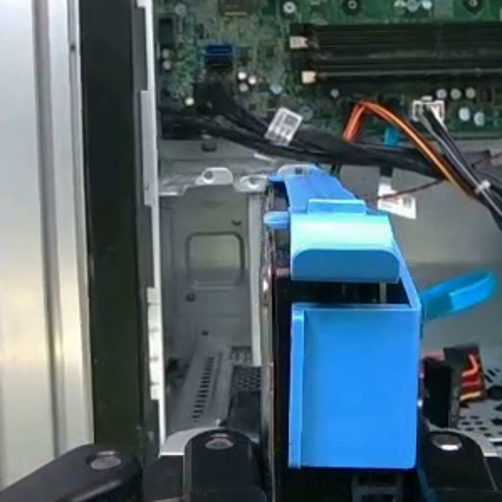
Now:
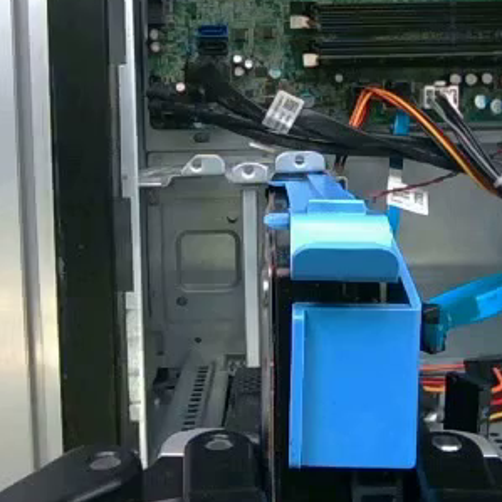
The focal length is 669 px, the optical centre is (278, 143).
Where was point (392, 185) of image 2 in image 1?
[382, 191]
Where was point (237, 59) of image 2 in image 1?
[242, 76]
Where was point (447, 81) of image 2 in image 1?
[433, 96]
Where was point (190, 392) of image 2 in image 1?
[199, 380]
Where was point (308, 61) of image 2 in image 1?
[306, 78]
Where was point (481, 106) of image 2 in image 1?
[464, 118]
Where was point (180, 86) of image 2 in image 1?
[189, 100]
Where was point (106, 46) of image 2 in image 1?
[130, 74]
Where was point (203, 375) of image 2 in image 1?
[211, 365]
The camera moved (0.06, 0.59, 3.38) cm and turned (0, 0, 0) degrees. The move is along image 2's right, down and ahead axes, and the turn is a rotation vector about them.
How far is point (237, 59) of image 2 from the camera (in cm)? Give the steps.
In image 1: (242, 76)
Lens distortion: small
Corrected for the turn = (242, 76) rotated by (0, 0, 0) degrees = (242, 76)
Shift in y = 76 − 59 = 17 px
Pixels from centre = 76 − 143 = -67 px
Depth = (focal length × move down − pixels from centre × move ahead) / shift = (669 × 0.59 − (-67) × 3.38) / 17 = (394.71 − (-226.46)) / 17 = 621.17 / 17 = 36.5 cm
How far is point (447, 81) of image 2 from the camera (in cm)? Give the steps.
In image 1: (433, 96)
Lens distortion: small
Corrected for the turn = (433, 96) rotated by (0, 0, 0) degrees = (433, 96)
Shift in y = 96 − 81 = 15 px
Pixels from centre = 96 − 143 = -47 px
Depth = (focal length × move down − pixels from centre × move ahead) / shift = (669 × 0.59 − (-47) × 3.38) / 15 = (394.71 − (-158.86)) / 15 = 553.57 / 15 = 36.9 cm
